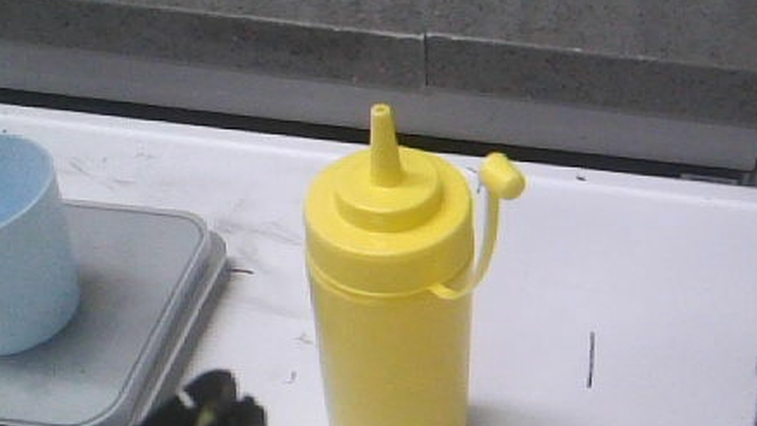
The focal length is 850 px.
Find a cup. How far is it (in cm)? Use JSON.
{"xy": [7, 263], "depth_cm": 36.2}
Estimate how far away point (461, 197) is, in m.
0.305
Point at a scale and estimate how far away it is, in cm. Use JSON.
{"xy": [31, 414], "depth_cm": 37.9}
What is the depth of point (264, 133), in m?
0.601
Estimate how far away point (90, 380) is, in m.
0.393
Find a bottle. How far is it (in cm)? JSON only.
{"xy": [392, 268], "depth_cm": 28.7}
